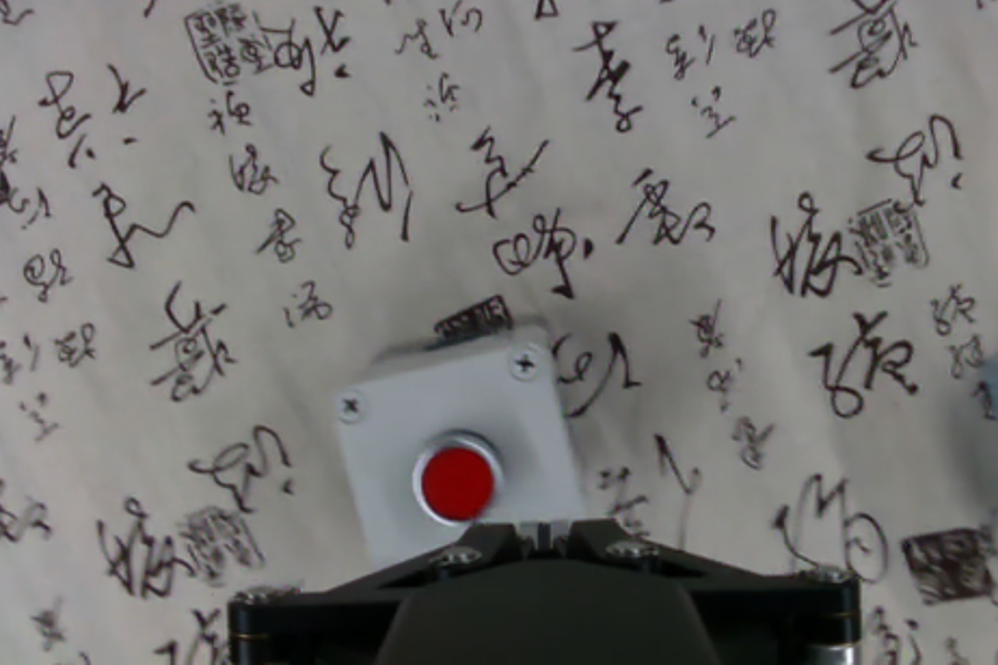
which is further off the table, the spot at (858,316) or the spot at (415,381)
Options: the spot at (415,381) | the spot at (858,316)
the spot at (415,381)
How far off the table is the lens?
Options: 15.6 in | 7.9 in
15.6 in
